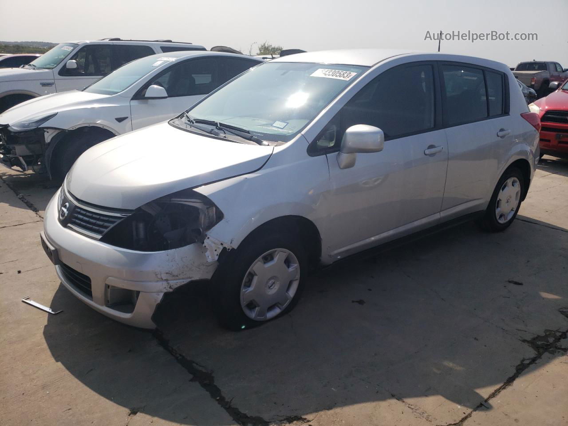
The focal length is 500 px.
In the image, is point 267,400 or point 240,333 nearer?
point 267,400

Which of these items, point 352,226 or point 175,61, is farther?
point 175,61

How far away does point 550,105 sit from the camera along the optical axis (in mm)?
8922

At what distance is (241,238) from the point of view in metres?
2.95

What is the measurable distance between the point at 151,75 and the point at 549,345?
5.57 meters

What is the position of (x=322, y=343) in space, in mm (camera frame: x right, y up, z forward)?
(247, -837, 3240)

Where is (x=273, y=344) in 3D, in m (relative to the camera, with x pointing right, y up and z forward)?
(-0.07, -0.83, 3.20)

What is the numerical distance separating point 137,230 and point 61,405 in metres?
0.99

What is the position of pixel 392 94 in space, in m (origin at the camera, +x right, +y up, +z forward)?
(0.83, 0.91, 3.88)

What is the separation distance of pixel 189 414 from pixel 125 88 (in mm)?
5121

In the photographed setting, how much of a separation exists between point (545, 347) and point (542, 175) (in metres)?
5.50

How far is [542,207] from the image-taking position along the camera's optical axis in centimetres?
629

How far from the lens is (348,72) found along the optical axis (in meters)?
3.77

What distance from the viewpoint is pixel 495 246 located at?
497 centimetres

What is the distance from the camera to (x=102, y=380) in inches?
111

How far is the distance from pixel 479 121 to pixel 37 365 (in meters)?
3.96

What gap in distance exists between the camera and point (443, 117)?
4.20 m

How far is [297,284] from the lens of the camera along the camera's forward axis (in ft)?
11.3

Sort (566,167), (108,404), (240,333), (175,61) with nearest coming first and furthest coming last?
1. (108,404)
2. (240,333)
3. (175,61)
4. (566,167)

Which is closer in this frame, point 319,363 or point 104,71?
point 319,363

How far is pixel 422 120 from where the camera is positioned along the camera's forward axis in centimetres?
405

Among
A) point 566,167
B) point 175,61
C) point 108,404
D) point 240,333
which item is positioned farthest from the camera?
point 566,167

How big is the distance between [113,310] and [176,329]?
531 millimetres
